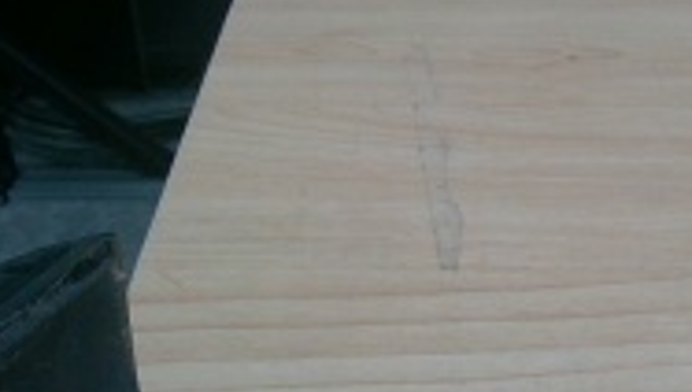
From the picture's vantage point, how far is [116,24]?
1.546 metres

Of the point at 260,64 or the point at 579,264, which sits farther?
the point at 260,64

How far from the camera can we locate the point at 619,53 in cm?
43.6

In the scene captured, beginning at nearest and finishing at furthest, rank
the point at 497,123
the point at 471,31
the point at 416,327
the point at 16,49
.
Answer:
the point at 416,327 < the point at 497,123 < the point at 471,31 < the point at 16,49

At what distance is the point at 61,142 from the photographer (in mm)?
1589

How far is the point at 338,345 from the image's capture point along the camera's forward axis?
266mm

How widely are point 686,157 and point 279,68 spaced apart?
0.692 ft

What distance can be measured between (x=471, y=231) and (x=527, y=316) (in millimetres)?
51

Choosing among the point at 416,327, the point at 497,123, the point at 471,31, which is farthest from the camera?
the point at 471,31

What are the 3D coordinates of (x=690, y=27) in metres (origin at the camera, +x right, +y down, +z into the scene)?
(0.206, -0.101, 0.464)

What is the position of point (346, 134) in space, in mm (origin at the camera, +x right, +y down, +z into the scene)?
(1, -28, 376)

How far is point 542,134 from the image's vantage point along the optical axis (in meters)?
0.370

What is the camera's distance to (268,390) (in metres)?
0.253

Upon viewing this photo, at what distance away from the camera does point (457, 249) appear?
1.001ft

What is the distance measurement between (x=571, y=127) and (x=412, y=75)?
91 mm

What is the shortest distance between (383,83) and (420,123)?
1.81 inches

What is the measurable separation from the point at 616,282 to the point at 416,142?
12.2 cm

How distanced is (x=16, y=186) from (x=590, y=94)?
4.199 feet

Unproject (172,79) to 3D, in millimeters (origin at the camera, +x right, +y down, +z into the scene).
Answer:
(-328, -223, 1622)

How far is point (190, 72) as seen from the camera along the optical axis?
1.615 metres

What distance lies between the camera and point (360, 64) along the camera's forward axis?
43.4 cm

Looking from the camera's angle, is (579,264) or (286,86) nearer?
(579,264)

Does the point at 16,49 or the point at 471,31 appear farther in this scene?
the point at 16,49
